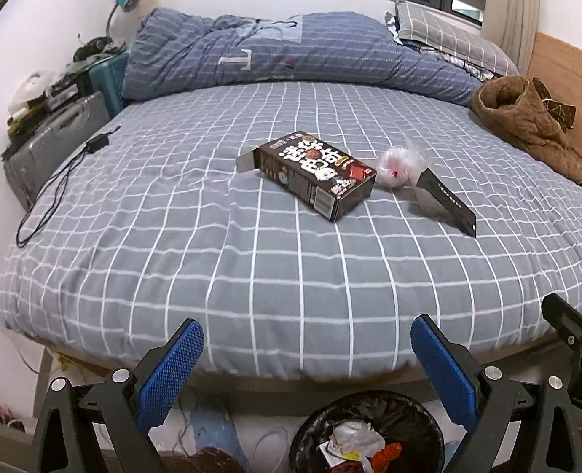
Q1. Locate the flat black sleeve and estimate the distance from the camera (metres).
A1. (447, 197), 0.32 meters

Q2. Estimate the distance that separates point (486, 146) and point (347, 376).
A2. 0.70 meters

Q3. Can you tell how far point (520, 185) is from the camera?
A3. 0.41 meters

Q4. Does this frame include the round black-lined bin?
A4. yes

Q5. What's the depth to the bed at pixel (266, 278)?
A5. 0.26 meters

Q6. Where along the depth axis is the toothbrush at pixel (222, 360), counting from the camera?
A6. not in this picture

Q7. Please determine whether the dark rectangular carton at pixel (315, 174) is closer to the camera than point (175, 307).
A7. no

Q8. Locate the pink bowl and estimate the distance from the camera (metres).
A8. not in frame

